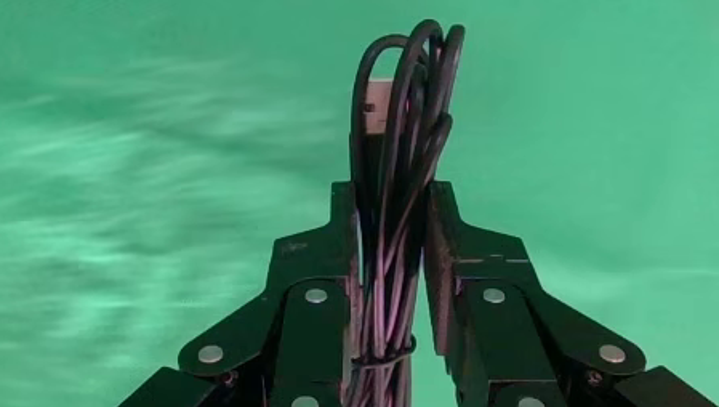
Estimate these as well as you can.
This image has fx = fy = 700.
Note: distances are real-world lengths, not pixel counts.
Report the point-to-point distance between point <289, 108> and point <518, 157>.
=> 8.8 centimeters
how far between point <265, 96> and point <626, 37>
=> 13.9 centimeters
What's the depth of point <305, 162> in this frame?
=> 24.1 centimeters
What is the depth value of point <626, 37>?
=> 26.5 centimeters
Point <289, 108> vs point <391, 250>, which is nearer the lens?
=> point <391, 250>
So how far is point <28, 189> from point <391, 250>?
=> 13.6 centimeters
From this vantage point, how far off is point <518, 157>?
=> 26.2 centimeters
